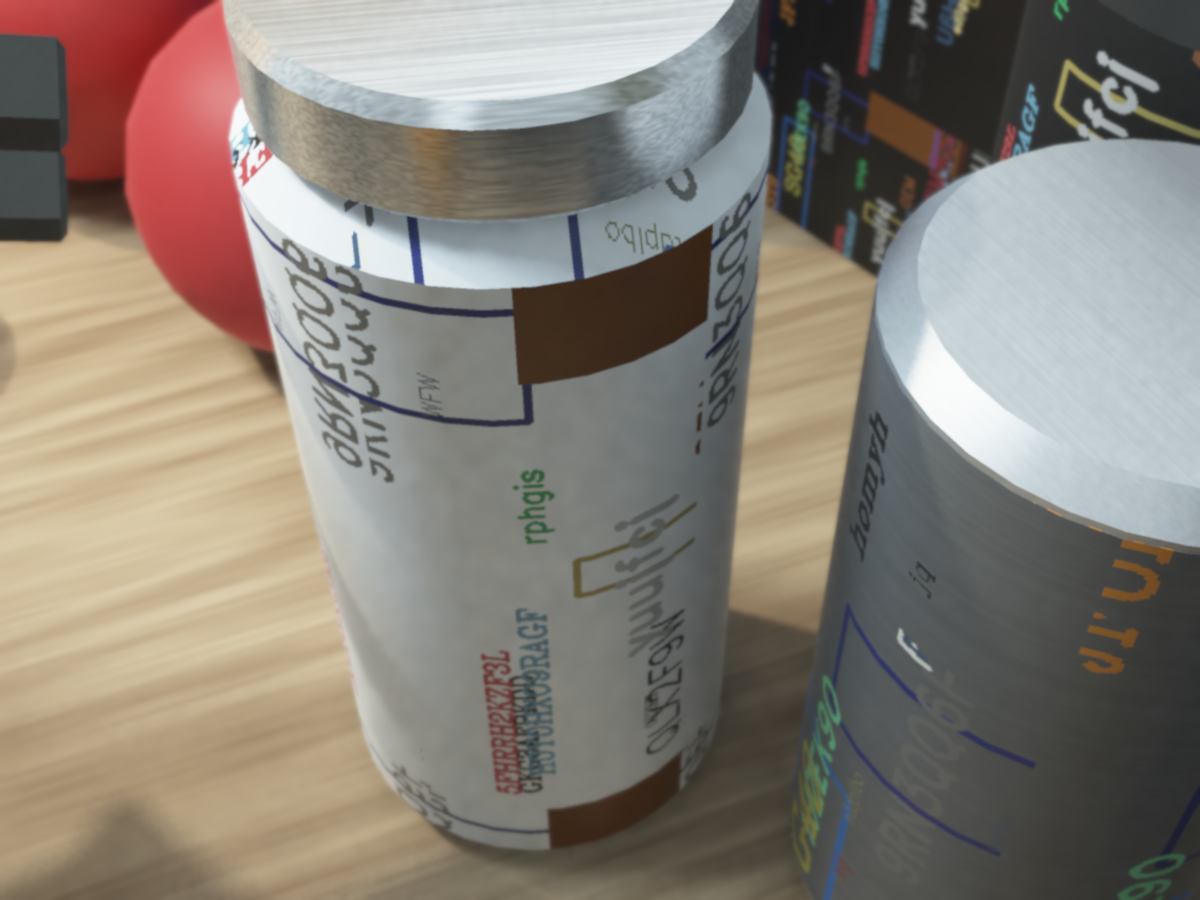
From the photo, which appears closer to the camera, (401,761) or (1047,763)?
(1047,763)

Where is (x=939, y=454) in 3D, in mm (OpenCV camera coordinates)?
(36, 0, 155)

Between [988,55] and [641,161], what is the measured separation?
0.16m

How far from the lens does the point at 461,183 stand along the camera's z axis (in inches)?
5.83

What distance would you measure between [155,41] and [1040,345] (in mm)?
247

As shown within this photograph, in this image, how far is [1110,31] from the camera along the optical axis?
196 millimetres

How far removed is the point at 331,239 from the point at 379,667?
83 millimetres

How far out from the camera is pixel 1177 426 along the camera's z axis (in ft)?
0.48

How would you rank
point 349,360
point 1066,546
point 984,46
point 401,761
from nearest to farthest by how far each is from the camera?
point 1066,546 < point 349,360 < point 401,761 < point 984,46

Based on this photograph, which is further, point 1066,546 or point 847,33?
point 847,33

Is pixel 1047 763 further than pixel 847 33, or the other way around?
pixel 847 33

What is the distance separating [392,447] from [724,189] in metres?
0.05

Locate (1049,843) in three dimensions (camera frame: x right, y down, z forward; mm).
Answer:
(56, 49, 184)

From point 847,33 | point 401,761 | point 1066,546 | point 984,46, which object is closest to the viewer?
point 1066,546

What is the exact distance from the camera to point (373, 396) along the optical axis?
0.17 metres

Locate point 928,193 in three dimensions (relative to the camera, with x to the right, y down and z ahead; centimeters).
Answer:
(7.2, -5.6, 32.2)

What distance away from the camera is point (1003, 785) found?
0.18 metres

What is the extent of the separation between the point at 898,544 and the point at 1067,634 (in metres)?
0.02

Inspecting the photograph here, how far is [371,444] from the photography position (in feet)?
0.58

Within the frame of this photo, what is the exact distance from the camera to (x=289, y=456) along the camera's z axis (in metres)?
0.31

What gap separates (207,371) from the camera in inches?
13.01

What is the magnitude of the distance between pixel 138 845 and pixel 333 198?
0.14 meters

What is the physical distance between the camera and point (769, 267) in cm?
35.4
